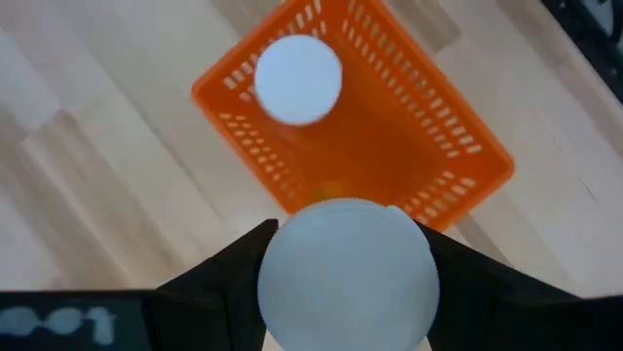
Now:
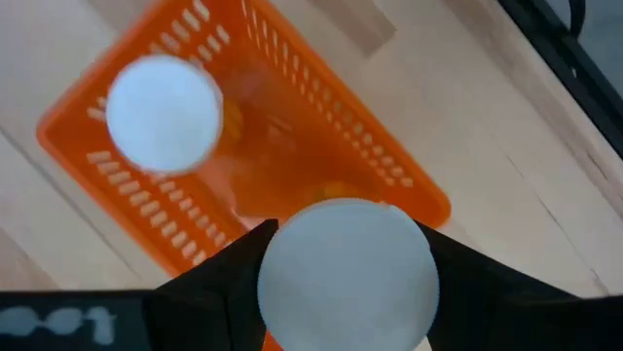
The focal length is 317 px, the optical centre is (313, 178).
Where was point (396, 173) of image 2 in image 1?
[464, 141]
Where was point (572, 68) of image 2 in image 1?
[613, 69]
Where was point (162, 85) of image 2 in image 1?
[299, 56]
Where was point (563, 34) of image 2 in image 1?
[605, 40]
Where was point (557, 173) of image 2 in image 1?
[596, 158]
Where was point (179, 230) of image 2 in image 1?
[283, 180]
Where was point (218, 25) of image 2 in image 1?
[322, 21]
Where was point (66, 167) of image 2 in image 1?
[210, 119]
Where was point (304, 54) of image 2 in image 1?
[405, 41]
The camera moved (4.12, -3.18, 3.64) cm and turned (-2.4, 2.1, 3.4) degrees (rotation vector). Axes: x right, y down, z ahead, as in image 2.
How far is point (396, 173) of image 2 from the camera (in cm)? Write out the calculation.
Match in image 1: (464, 141)
Lens distortion: small
With the camera's turn undone = (464, 141) rotated by (2.4, -2.1, -3.4) degrees = (448, 120)
Parallax in y = 120 − 173 = -53 px
Pixels from centre = 120 − 178 = -58 px
Depth = (focal length × move down − pixels from centre × move ahead) / parallax = (317 × (-3.18) − (-58) × 3.64) / (-53) = (-1008.06 − (-211.12)) / (-53) = -796.94 / (-53) = 15.0 cm
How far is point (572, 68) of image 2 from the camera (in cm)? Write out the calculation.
Match in image 1: (613, 69)
Lens distortion: small
With the camera's turn undone = (613, 69) rotated by (2.4, -2.1, -3.4) degrees = (589, 41)
Parallax in y = 41 − 68 = -27 px
Pixels from centre = 41 − 178 = -137 px
Depth = (focal length × move down − pixels from centre × move ahead) / parallax = (317 × (-3.18) − (-137) × 3.64) / (-27) = (-1008.06 − (-498.68)) / (-27) = -509.38 / (-27) = 18.9 cm
